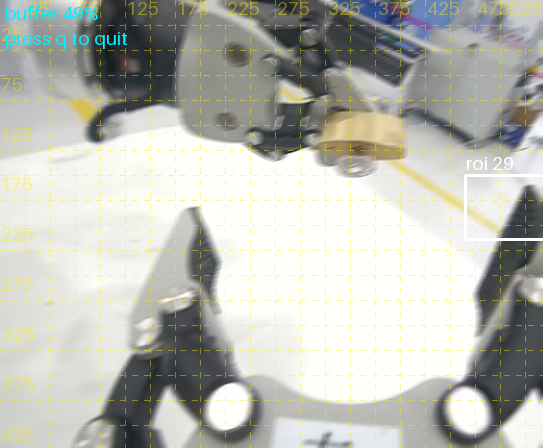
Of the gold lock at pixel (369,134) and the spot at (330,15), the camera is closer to the gold lock at pixel (369,134).
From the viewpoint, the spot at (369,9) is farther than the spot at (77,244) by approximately 232.1 cm.
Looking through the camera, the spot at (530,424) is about 28.5 cm away.
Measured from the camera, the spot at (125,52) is 20.3 cm away.
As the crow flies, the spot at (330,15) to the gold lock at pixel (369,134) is 363.2 cm.
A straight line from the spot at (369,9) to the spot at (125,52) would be 331.1 cm long.
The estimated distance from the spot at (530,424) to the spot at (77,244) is 49.5 cm.
